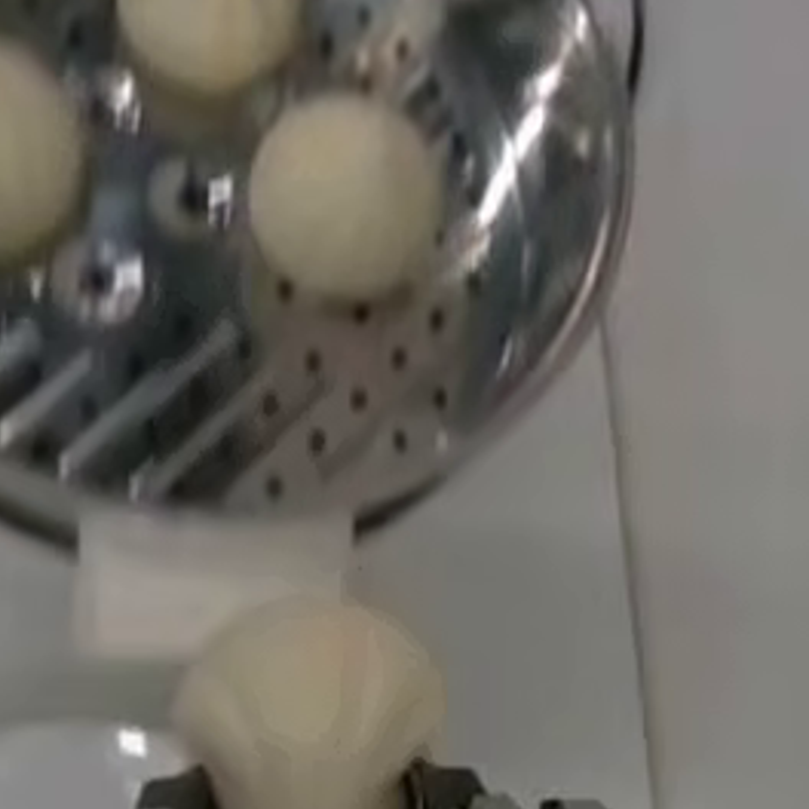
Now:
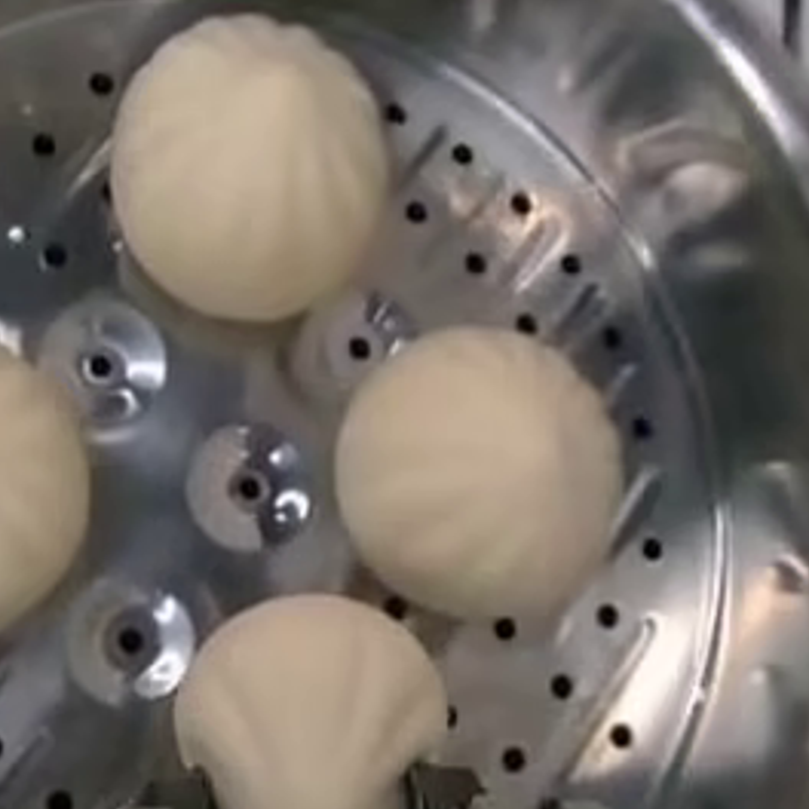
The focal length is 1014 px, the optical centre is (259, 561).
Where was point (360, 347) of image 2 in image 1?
[275, 113]
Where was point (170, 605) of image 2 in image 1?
[128, 264]
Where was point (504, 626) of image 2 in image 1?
[361, 311]
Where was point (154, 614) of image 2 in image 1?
[116, 268]
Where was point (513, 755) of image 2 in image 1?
[357, 395]
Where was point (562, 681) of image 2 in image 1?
[398, 353]
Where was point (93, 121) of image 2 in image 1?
out of view
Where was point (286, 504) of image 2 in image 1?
[214, 209]
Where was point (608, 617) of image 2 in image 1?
[435, 318]
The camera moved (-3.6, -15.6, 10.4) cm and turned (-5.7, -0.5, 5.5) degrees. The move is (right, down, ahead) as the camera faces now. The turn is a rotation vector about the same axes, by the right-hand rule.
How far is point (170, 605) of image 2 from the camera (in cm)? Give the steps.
Same point in image 1: (128, 264)
Lens distortion: small
Corrected for the turn = (128, 264) rotated by (5.7, 0.5, -5.5) degrees = (99, 166)
Shift in y = 166 − 605 = -439 px
Pixels from centre = 166 − 561 = -395 px
Depth = (focal length × move down − pixels from centre × move ahead) ÷ shift = (1014 × (-15.6) − (-395) × 10.4) ÷ (-439) = (-15818.4 − (-4108)) ÷ (-439) = -11710.4 ÷ (-439) = 26.7 cm
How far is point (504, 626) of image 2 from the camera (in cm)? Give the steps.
Same point in image 1: (361, 311)
Lens distortion: small
Corrected for the turn = (361, 311) rotated by (5.7, 0.5, -5.5) degrees = (343, 191)
Shift in y = 191 − 626 = -435 px
Pixels from centre = 191 − 561 = -370 px
Depth = (focal length × move down − pixels from centre × move ahead) ÷ shift = (1014 × (-15.6) − (-370) × 10.4) ÷ (-435) = (-15818.4 − (-3848)) ÷ (-435) = -11970.4 ÷ (-435) = 27.5 cm
